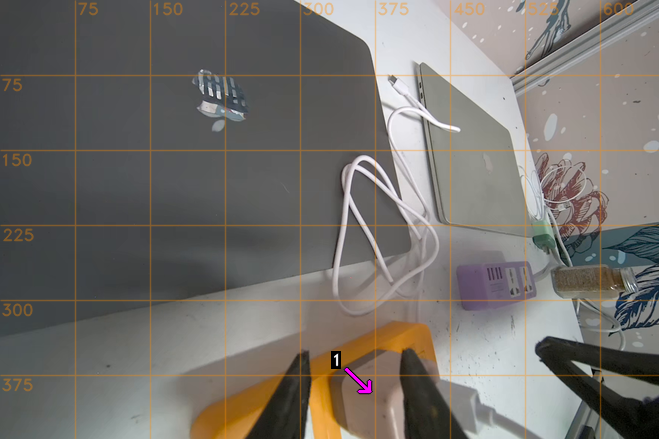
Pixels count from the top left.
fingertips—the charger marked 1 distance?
about 1.4 inches
